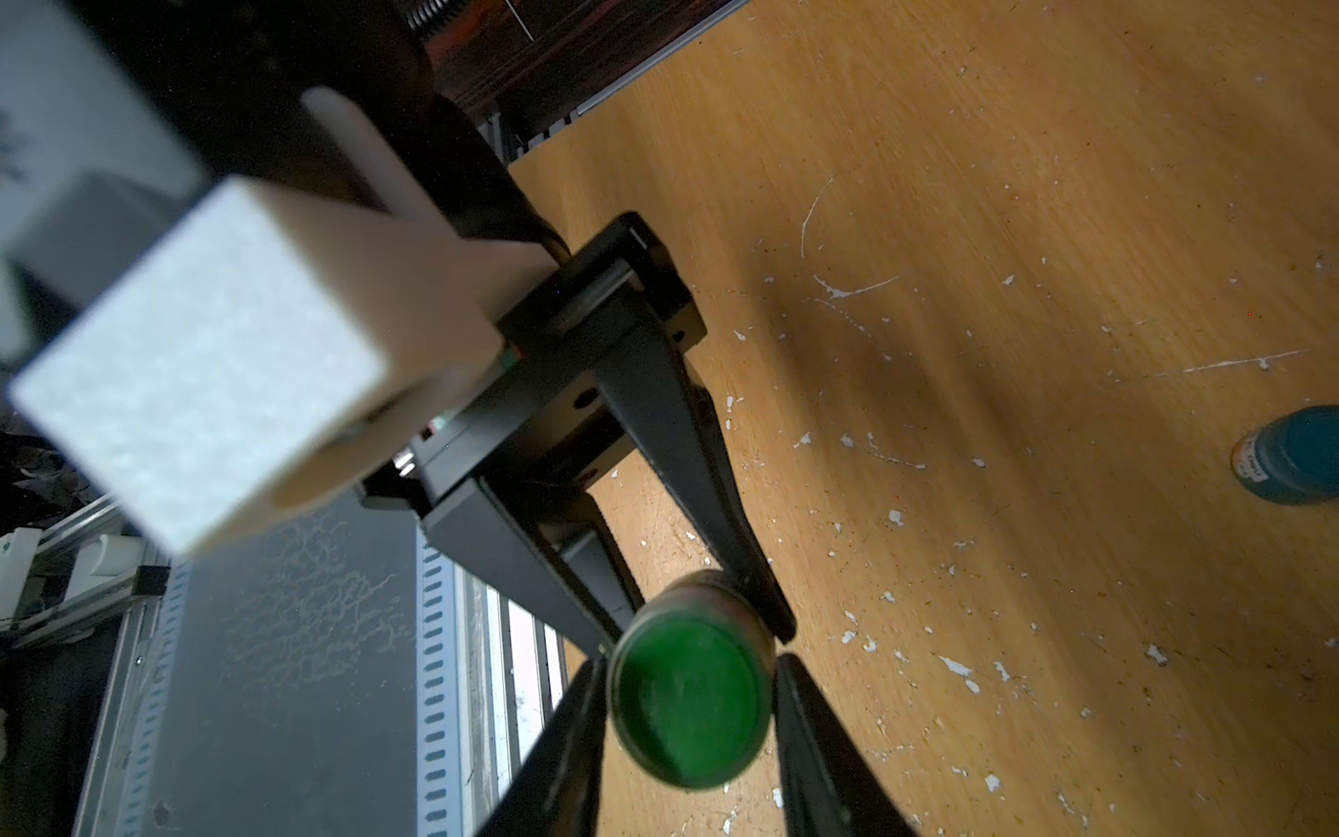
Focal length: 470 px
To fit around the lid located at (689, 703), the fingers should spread 29 millimetres.
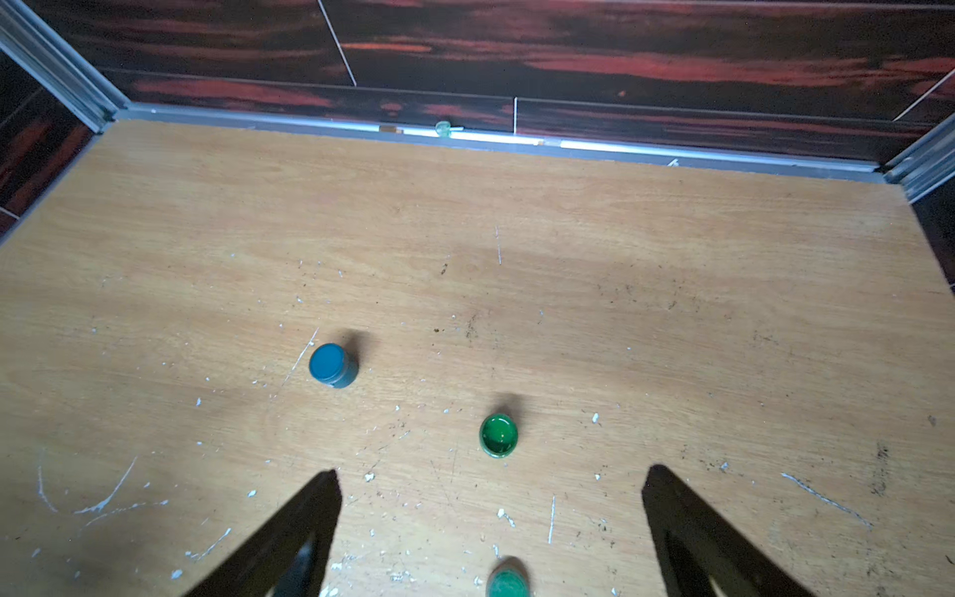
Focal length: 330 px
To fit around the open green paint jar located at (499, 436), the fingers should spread 33 millimetres.
